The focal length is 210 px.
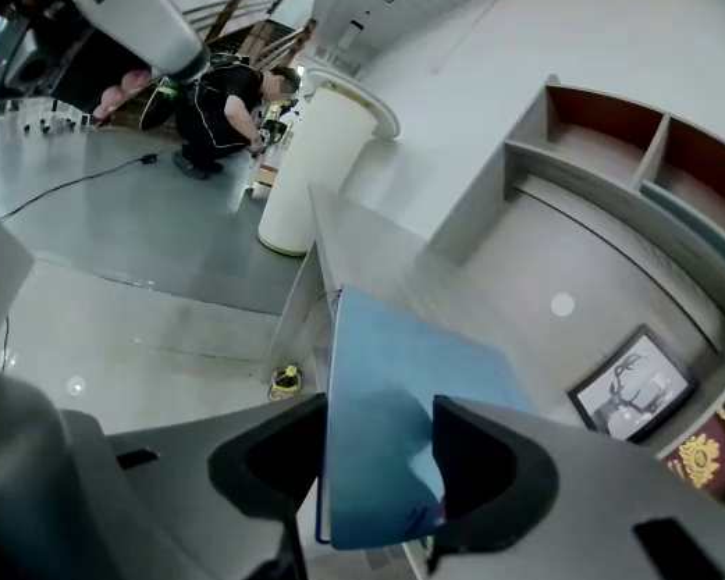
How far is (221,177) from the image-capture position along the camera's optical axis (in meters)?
1.31

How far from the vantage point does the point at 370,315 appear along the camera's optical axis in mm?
151

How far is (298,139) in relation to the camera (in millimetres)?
741

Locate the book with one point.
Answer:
[384, 405]

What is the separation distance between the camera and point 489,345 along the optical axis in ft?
0.77

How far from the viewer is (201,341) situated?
2.107 ft

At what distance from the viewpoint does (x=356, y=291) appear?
16.7cm

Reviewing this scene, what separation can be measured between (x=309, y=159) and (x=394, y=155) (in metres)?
0.58

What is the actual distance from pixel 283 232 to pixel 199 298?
0.46 m

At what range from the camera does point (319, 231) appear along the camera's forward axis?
0.24 meters

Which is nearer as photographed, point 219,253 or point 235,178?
point 219,253

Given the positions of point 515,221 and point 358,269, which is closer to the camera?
point 358,269

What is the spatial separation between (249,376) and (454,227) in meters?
0.86

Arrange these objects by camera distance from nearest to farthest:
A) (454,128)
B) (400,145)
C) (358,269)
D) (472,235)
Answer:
(358,269)
(472,235)
(454,128)
(400,145)

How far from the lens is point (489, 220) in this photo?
514 mm

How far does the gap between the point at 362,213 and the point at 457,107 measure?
86.1cm

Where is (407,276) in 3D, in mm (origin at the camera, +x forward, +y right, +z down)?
(266, 57, -18)

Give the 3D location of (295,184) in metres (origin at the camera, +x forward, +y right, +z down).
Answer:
(0.810, -0.280, -0.435)
